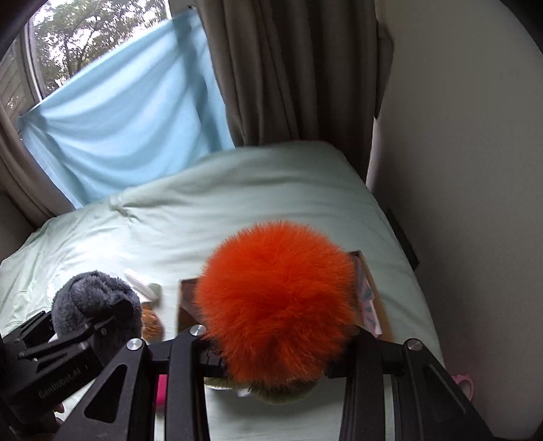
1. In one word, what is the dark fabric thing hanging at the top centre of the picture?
Curtain
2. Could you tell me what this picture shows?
A fluffy orange object is in front of black gripper parts, above a surface draped in pale green cloth with a brown box and a few small items on it, near a window.
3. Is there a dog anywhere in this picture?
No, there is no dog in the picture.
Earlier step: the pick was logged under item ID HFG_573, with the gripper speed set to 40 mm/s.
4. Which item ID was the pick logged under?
The pick was logged under item ID HFG_573.
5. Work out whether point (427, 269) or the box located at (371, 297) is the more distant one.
point (427, 269)
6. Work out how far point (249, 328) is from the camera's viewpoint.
6.5 cm
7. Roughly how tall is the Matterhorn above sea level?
About 4,478 metres
